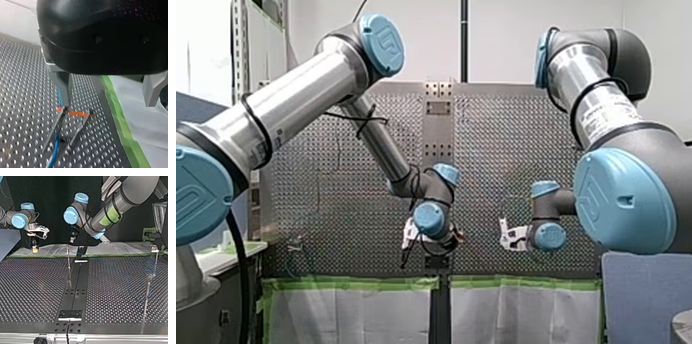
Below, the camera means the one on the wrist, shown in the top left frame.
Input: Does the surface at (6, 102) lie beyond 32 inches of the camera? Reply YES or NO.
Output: NO.
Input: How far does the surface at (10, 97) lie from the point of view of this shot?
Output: Roughly 18.3 inches.
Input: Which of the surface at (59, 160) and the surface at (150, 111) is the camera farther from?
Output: The surface at (150, 111).
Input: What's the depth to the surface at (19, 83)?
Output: Roughly 20.8 inches.
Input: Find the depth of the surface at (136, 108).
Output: Roughly 26.8 inches.
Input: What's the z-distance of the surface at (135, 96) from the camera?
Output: Roughly 30.2 inches.
